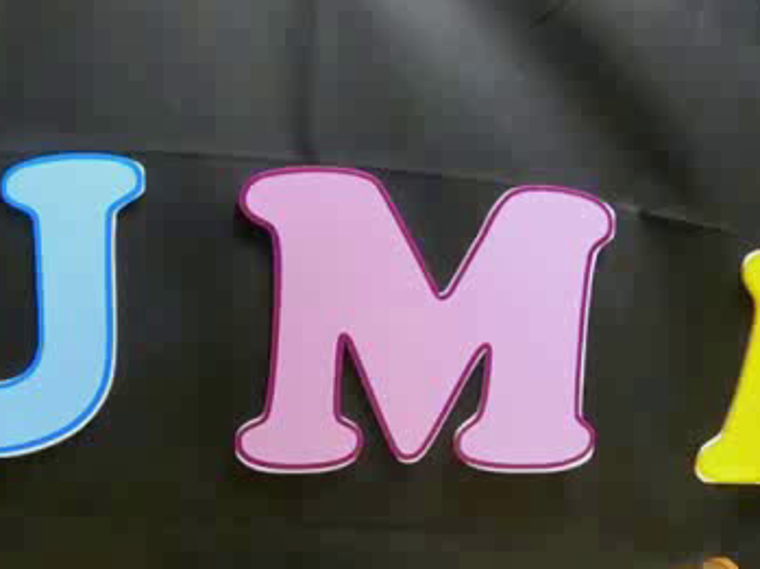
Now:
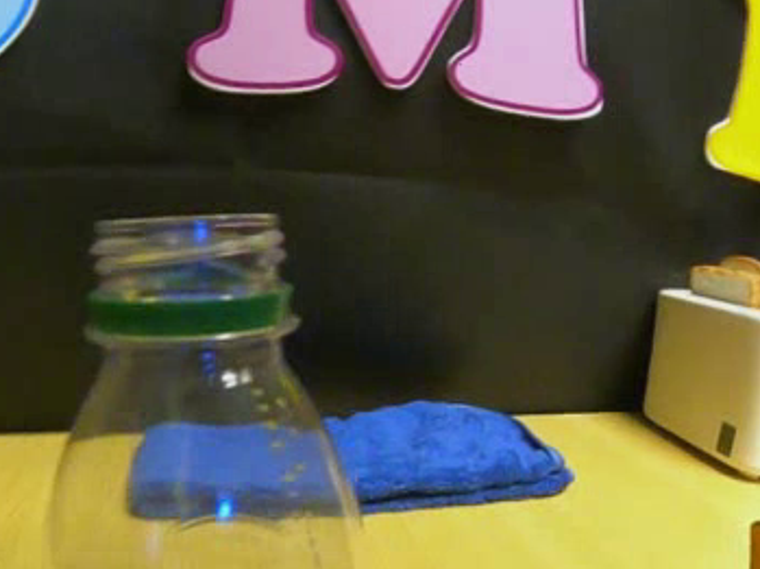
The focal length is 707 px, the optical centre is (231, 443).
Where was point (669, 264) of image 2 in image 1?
[657, 562]
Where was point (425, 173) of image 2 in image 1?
[430, 521]
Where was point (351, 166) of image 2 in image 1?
[368, 517]
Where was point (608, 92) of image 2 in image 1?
[600, 437]
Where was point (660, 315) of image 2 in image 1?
out of view
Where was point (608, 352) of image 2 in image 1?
out of view
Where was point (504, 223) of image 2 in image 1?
[498, 552]
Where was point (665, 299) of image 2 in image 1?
out of view
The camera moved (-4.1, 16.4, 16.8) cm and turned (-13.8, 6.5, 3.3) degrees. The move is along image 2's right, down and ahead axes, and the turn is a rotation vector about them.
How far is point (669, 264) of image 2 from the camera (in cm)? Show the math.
In image 1: (657, 562)
Lens distortion: too large to triangulate
Estimated depth ~ 59.9 cm
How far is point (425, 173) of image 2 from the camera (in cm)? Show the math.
In image 1: (430, 521)
Lens distortion: too large to triangulate
Estimated depth ~ 53.2 cm
